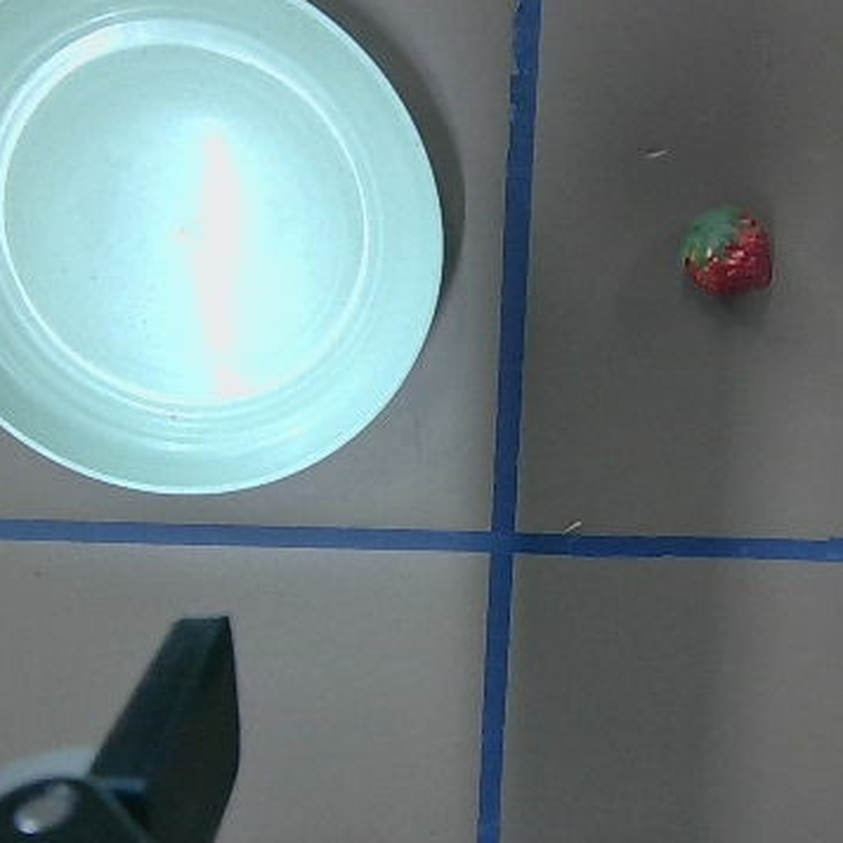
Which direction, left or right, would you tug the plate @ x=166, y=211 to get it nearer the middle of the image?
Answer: Right.
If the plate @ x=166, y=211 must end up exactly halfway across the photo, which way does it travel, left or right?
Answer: Right.
